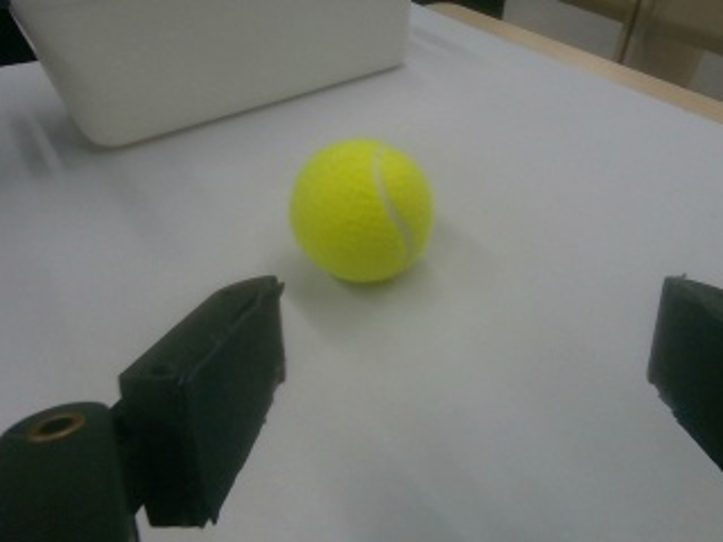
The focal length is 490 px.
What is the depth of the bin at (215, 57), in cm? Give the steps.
Physical span ≈ 23.0 cm
Edges: (46, 73), (376, 73)
Span in pixels = 376 - 46 = 330 px
Depth = focal length × physical span / span in pixels = 490 × 23.0 / 330 = 34.2 cm
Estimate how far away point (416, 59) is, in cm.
45.0
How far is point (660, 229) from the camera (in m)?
0.288
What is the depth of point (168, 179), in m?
0.305
